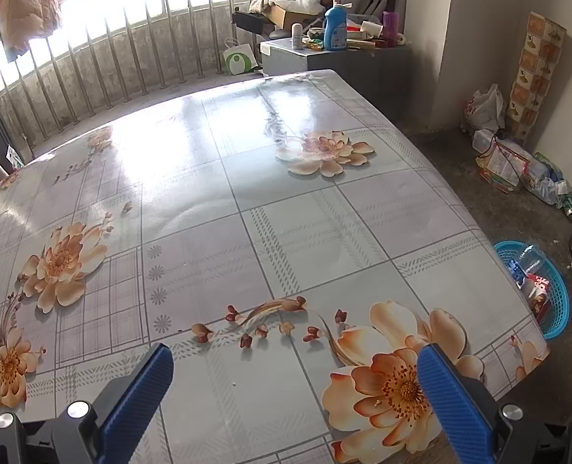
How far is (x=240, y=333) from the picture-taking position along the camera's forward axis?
0.198 meters

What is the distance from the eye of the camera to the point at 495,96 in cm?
111.4

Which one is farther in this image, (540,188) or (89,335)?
(540,188)

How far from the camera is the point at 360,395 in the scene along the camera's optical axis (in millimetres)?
162

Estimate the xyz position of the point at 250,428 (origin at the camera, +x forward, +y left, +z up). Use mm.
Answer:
(151, 22, -117)

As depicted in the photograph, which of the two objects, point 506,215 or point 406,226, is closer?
point 406,226

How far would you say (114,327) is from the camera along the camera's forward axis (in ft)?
0.666

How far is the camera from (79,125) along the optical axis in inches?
69.95

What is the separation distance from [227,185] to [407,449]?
0.921ft

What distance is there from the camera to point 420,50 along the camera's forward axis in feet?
3.702

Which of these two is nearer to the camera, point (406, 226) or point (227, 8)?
point (406, 226)

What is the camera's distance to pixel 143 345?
0.193m

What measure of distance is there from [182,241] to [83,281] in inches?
4.21

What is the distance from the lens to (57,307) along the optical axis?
21.7 centimetres

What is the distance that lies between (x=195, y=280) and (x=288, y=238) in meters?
0.084

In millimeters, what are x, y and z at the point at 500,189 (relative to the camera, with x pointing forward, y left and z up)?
(1030, -894, 206)

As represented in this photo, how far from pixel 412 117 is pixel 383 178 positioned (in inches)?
50.84
